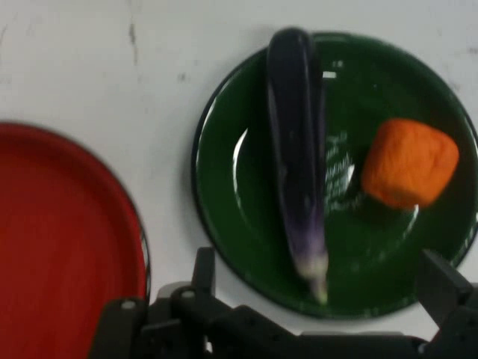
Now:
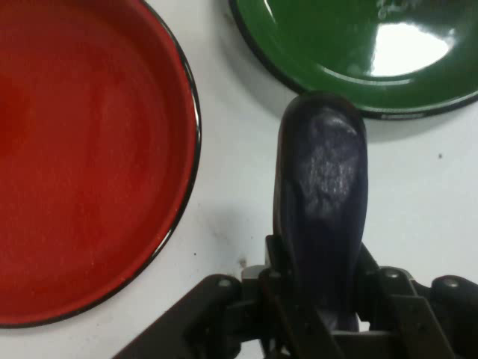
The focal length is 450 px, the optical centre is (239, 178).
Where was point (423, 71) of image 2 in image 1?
[360, 271]
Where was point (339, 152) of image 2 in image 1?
out of view
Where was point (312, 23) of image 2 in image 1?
[267, 214]
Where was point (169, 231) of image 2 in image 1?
out of view
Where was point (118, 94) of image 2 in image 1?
[83, 256]
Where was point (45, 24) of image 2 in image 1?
[30, 184]
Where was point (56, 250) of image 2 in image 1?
out of view
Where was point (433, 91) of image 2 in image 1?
[366, 295]
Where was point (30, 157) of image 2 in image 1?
out of view
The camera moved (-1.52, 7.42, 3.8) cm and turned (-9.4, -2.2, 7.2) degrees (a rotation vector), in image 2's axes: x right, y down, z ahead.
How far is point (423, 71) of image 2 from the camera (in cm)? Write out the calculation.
Match in image 1: (360, 271)
Lens distortion: small
With the camera's turn undone = (360, 271) rotated by (9.4, 2.2, -7.2) degrees = (383, 180)
Shift in y = 180 - 71 = 109 px
Pixels from centre = 180 - 178 = 2 px
Depth = (focal length * move down - pixels from centre * move ahead) / shift = (450 * 7.42 - 2 * 3.8) / 109 = (3339 - 7.6) / 109 = 3331.4 / 109 = 30.6 cm
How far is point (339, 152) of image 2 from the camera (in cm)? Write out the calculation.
Match in image 1: out of view, so can't triangulate
Depth: about 15.4 cm
